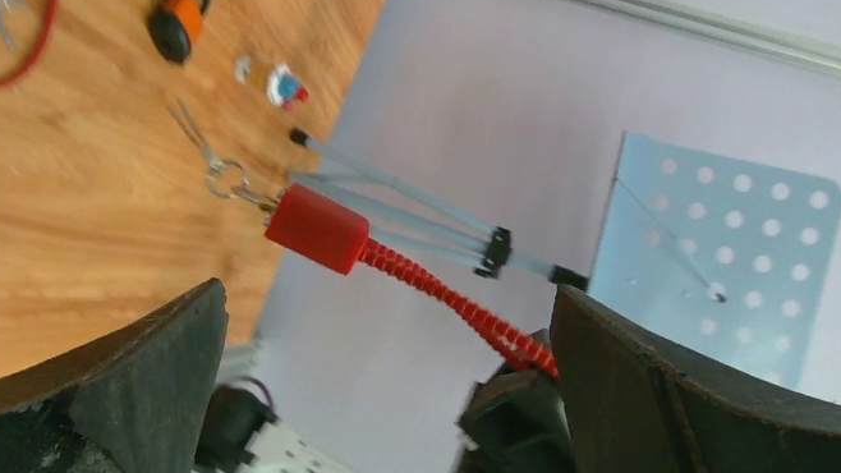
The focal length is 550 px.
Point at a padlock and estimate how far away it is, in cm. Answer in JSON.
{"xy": [174, 23], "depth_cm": 42.9}
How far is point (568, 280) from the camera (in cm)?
69.2
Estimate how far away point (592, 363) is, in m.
0.118
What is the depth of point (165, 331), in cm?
10.9
